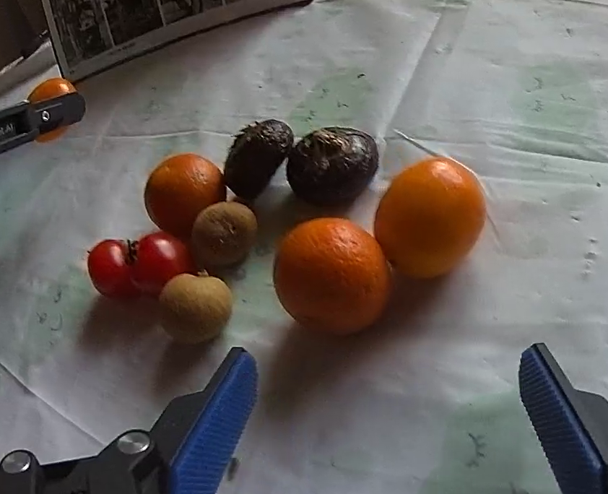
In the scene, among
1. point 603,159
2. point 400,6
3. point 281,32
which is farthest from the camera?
point 281,32

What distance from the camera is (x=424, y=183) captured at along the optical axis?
5.52 inches

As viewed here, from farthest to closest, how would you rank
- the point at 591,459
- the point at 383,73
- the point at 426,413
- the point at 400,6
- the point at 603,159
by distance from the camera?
1. the point at 400,6
2. the point at 383,73
3. the point at 603,159
4. the point at 426,413
5. the point at 591,459

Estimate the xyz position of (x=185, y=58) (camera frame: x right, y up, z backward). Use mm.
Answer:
(-109, 160, -353)

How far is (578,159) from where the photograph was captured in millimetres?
164

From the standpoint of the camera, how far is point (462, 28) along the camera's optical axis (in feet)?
0.842

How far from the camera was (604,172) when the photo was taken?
0.510 feet

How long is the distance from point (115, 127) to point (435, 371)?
0.950 ft

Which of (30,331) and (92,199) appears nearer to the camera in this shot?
(30,331)

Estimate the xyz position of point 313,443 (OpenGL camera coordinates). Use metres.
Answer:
(0.001, -0.063, -0.133)

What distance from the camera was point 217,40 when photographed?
35.7 cm

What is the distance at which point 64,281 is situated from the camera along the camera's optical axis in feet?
0.719

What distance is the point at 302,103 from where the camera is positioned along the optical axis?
24.9 centimetres

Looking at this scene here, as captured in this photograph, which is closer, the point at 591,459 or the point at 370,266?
the point at 591,459

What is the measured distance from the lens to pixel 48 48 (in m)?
0.518

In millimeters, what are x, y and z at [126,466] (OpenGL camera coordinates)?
(-35, -40, -71)

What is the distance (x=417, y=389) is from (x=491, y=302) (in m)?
0.040

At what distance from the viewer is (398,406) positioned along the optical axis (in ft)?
0.428

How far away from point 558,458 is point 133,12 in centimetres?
47.0

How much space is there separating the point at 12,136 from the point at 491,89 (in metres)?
0.240

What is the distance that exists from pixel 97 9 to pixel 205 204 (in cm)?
34.1

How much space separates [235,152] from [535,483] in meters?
0.173

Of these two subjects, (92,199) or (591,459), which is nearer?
(591,459)
